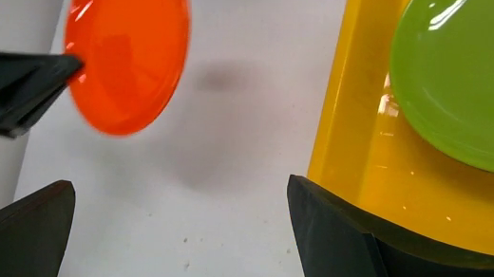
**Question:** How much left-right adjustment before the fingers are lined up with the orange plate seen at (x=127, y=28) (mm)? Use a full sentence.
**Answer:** To line the gripper up with the orange plate seen at (x=127, y=28), it needs to move 44 millimeters to the left.

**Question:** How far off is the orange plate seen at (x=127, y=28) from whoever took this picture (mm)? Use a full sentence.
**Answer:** The image puts the orange plate seen at (x=127, y=28) at a depth of 285 millimeters.

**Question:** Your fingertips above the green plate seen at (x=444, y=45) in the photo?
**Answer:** No.

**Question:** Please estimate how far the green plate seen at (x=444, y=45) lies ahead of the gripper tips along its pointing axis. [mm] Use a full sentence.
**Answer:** Projected onto the approach axis, the distance from the fingertips to the green plate seen at (x=444, y=45) comes to 105 millimeters.

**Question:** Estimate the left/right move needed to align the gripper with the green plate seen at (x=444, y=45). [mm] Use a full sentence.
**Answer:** Measured left/right from the fingertips, the green plate seen at (x=444, y=45) sits 157 millimeters to the right.

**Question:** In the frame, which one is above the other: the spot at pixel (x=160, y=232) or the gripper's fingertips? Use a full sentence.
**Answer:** In the frame, the gripper's fingertips are above the spot at pixel (x=160, y=232).

